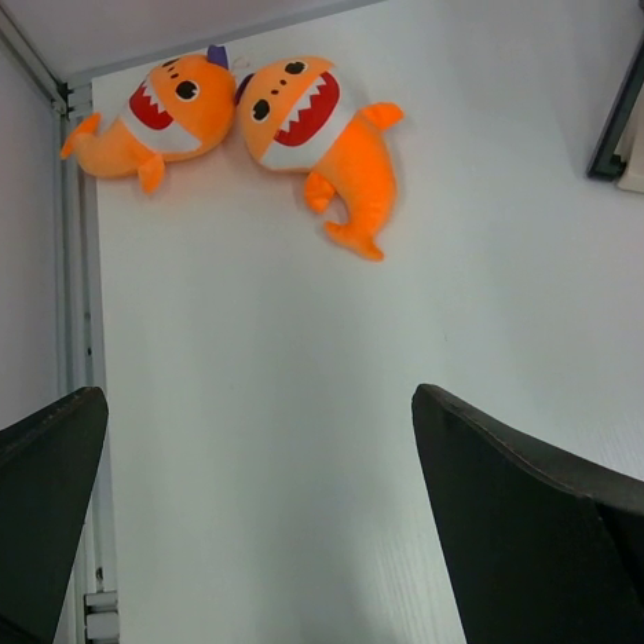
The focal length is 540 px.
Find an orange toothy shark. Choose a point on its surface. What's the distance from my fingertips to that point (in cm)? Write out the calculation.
Where the fingertips would meet: at (256, 400), depth ≈ 14.9 cm
Orange toothy shark: at (299, 123), depth ≈ 51.9 cm
Forward = object depth - fingertip depth = 51.9 - 14.9 = 37.0 cm
Right of the fingertips ≈ 4.3 cm
Down from the fingertips ≈ -22.1 cm
Distance = √(forward² + right² + down²) = √(37.0² + 4.3² + (-22.1)²) = 43.3 cm
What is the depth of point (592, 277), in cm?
50.6
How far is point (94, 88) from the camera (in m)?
0.703
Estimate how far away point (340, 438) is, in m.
0.510
